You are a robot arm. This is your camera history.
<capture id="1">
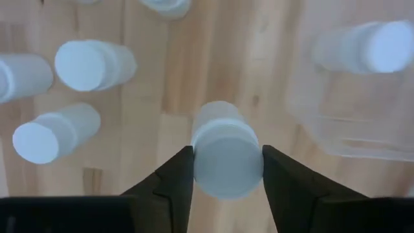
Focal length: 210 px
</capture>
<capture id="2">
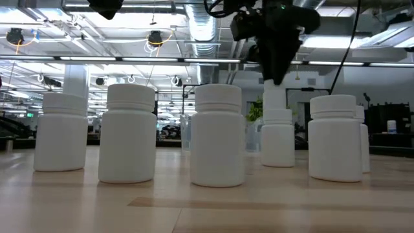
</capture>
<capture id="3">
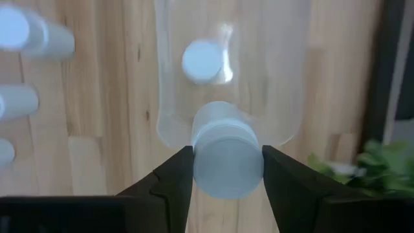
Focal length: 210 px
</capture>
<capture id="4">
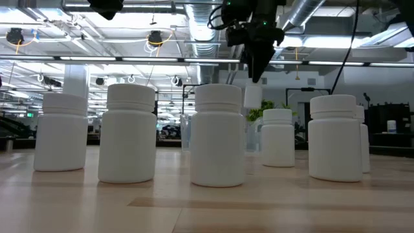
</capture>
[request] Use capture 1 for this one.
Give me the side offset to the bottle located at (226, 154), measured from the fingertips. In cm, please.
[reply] left: 0.2 cm
